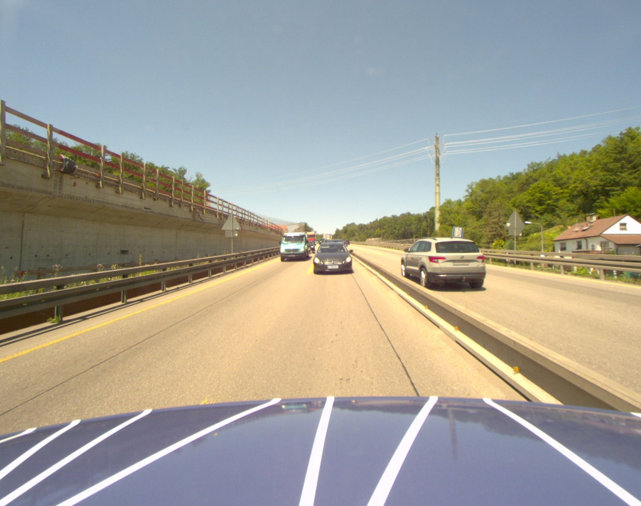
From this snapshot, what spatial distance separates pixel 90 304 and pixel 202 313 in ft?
7.81

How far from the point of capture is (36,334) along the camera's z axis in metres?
6.30

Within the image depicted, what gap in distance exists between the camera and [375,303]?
808 centimetres

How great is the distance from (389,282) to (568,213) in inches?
3205

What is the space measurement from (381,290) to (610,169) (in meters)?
73.8

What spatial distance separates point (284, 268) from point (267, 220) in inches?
1147

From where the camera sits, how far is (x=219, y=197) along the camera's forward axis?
2459cm

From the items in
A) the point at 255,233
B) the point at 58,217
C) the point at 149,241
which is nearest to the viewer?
the point at 58,217

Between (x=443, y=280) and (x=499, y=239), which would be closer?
(x=443, y=280)

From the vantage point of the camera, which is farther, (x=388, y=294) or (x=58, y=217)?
(x=58, y=217)

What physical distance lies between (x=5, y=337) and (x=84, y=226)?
774 centimetres

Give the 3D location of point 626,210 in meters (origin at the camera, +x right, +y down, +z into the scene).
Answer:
(50.32, -7.04, 48.16)

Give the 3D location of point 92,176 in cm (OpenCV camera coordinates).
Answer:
(-861, -292, 1178)

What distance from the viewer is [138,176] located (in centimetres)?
1431

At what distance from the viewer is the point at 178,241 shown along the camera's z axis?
67.5ft

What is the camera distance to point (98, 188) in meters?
11.9

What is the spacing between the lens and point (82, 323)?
23.5ft

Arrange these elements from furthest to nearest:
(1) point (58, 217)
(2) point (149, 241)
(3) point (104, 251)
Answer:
(2) point (149, 241) > (3) point (104, 251) > (1) point (58, 217)

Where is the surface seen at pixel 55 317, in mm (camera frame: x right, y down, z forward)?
(-6250, 1513, 7479)

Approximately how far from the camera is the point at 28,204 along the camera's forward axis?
980cm

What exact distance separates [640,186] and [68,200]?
79.6 metres

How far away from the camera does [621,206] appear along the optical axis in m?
48.2

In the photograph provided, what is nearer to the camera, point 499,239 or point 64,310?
point 64,310
